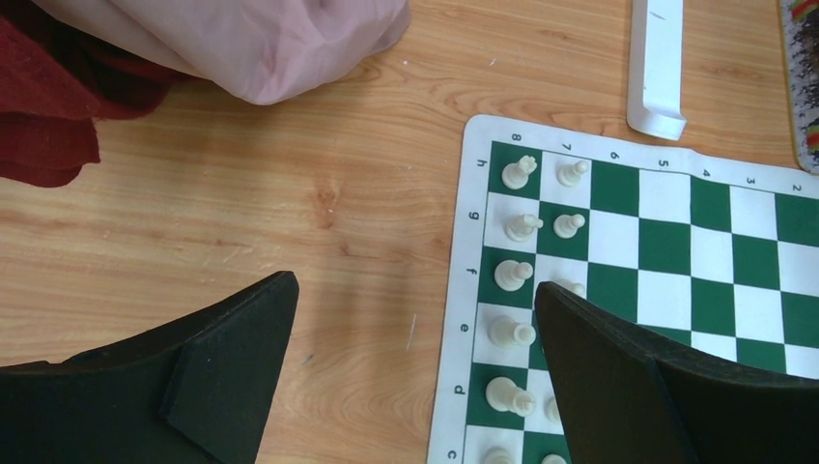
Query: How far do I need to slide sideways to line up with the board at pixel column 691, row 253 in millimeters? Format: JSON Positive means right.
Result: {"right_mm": 193}
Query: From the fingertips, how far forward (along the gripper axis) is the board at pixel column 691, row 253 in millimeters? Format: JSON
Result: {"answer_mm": 100}
